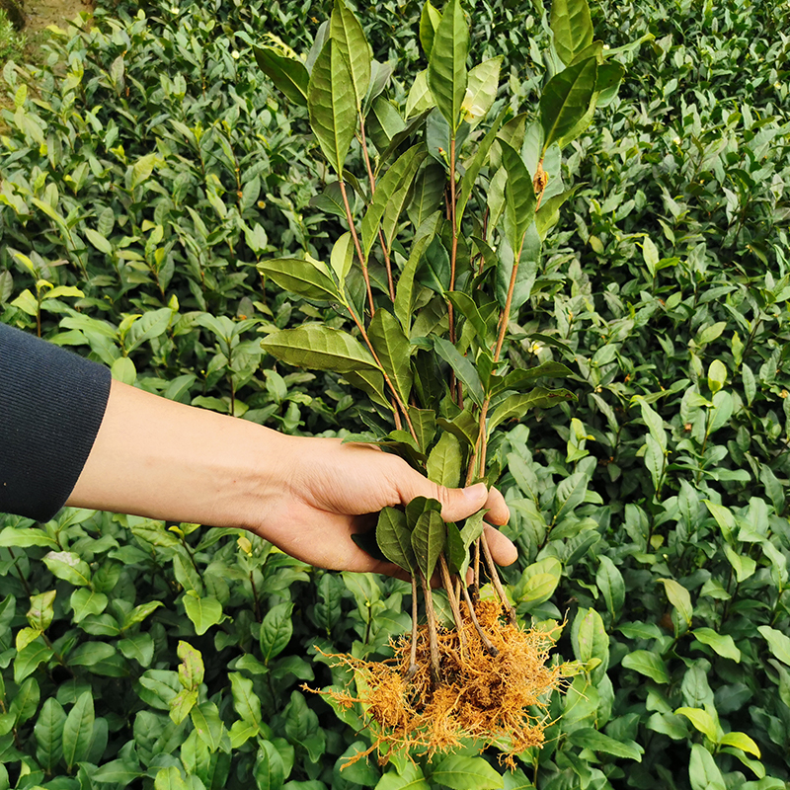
**How far does the yellow fibrous root located at (458, 691) extend at its longest? Measure in millimeters.**
Lengthwise, the yellow fibrous root located at (458, 691) comes in at around 141 millimetres.

**What is the length of the green leaf located at (332, 105) at its widest or tallest, whichever is longer? Measure in millimeters.**
Tip to tip, the green leaf located at (332, 105) measures about 74 millimetres.

**Wider than 15 millimetres? I mean the green leaf located at (332, 105).**
yes

**Using depth, how far is the yellow fibrous root located at (458, 691) from the green leaf located at (332, 105)? Measure in millimeters.**
The estimated distance from the green leaf located at (332, 105) to the yellow fibrous root located at (458, 691) is 330 millimetres.

**How wide is the reddish brown stem located at (452, 601), for grasping purposes? Measure in millimeters.**
The width across the reddish brown stem located at (452, 601) works out to 4 millimetres.

